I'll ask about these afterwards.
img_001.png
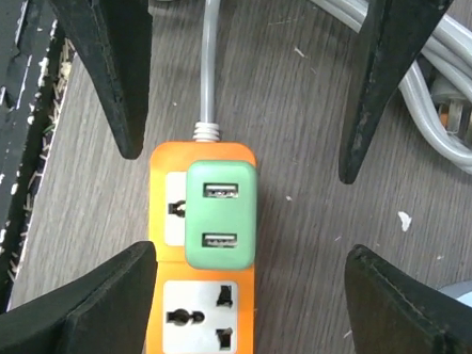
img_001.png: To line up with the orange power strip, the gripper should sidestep left.
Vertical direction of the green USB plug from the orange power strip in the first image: up
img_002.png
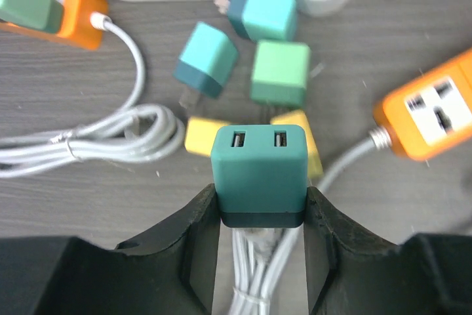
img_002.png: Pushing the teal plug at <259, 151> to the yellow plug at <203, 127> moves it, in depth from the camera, farther
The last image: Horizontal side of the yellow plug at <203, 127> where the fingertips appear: right
